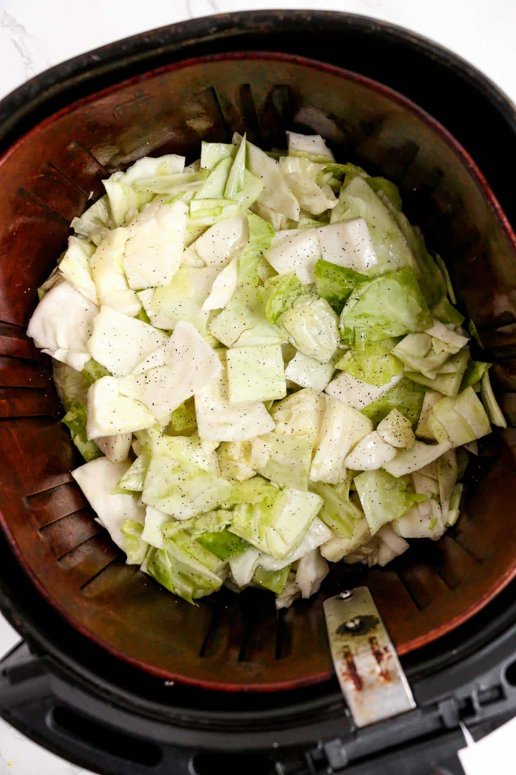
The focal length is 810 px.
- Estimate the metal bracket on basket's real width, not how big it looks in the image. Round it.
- around 2cm
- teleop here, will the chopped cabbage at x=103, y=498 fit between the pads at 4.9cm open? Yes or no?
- yes
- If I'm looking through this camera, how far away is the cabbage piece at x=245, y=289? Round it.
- around 36cm
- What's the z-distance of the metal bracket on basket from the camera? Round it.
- around 30cm
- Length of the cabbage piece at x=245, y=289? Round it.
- around 6cm
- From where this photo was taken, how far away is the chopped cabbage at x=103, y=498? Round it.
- around 36cm
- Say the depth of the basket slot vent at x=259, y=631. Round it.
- around 35cm
